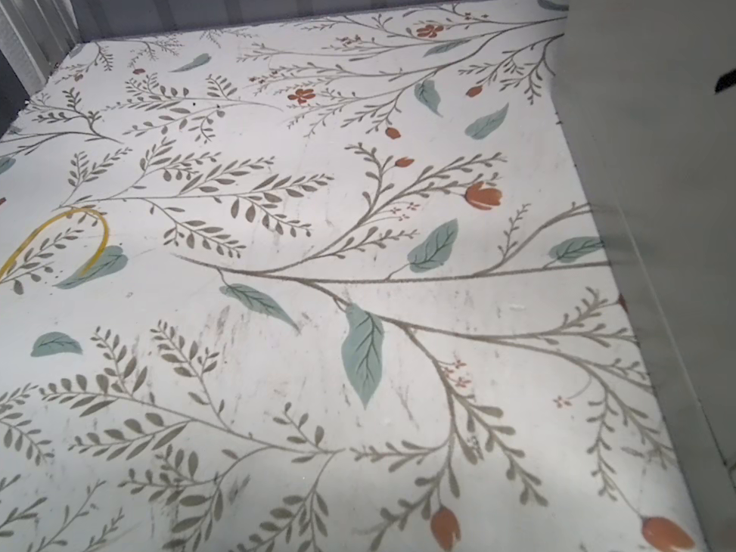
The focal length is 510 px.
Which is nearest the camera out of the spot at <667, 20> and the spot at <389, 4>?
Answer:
The closer one is the spot at <667, 20>.
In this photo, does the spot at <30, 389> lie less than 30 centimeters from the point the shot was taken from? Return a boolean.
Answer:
True
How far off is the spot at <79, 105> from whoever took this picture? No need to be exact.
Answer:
Somewhere near 31 centimeters.
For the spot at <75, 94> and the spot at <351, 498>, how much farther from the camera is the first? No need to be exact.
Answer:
Just about 18 centimeters.
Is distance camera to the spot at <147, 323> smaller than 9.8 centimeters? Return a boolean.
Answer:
False
